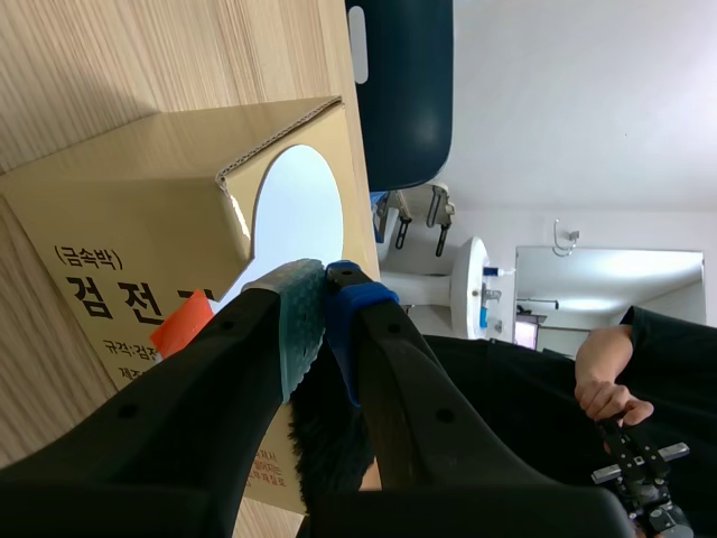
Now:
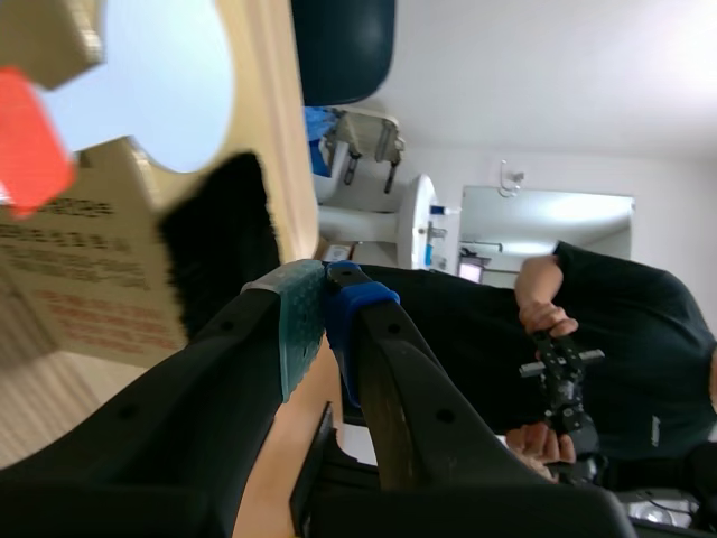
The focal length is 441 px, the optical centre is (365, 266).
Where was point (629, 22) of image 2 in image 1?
[681, 84]
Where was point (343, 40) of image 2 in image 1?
[403, 132]
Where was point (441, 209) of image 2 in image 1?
[495, 270]
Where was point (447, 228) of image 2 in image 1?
[501, 289]
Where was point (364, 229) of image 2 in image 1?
[417, 292]
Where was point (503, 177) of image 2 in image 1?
[557, 236]
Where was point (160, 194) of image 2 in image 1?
hidden
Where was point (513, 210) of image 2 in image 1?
[569, 267]
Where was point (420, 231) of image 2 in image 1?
[474, 293]
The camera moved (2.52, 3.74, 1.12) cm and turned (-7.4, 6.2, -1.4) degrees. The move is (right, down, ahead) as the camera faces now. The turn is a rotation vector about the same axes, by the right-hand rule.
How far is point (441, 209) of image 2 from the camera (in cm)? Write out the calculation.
Same point in image 1: (495, 270)
Lens distortion: small
With the camera's turn undone = (495, 270) rotated by (7.4, -6.2, 1.4) degrees = (446, 216)
Shift in y = 216 - 209 = 7 px, too small to triangulate
Depth by eye ≈ 227.0 cm
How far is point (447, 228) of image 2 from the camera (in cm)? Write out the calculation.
Same point in image 1: (501, 289)
Lens distortion: small
With the camera's turn undone = (501, 289) rotated by (7.4, -6.2, 1.4) degrees = (450, 235)
Shift in y = 235 - 228 = 7 px, too small to triangulate
Depth by eye ≈ 229.2 cm
